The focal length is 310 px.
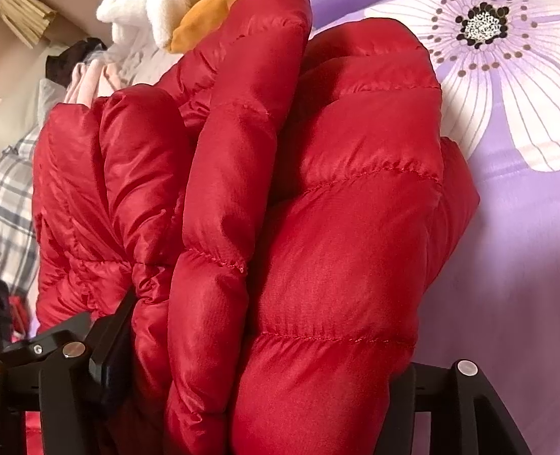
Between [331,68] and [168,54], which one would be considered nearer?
[331,68]

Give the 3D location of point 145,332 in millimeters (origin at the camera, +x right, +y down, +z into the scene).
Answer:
(-37, 30, 79)

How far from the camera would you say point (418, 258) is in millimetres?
70

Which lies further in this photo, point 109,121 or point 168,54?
point 168,54

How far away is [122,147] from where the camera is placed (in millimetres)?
91

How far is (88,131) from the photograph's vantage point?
3.79 inches

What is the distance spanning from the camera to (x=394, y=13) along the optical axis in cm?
22.3

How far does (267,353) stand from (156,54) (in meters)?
0.600

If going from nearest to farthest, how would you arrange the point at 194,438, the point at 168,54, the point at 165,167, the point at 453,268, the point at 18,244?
the point at 194,438 → the point at 165,167 → the point at 453,268 → the point at 168,54 → the point at 18,244

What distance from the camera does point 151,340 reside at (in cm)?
7.8

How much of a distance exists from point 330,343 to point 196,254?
1.55 inches

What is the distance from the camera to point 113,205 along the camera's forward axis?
3.63 inches

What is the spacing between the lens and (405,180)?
0.244ft

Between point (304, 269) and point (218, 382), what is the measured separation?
0.113 ft

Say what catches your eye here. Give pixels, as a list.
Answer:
- purple bedsheet (535, 258)

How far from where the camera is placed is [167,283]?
0.284ft

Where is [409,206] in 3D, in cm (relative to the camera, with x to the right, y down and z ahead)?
(3.2, -0.5, 7.2)

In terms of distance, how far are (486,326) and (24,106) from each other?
150.5 centimetres
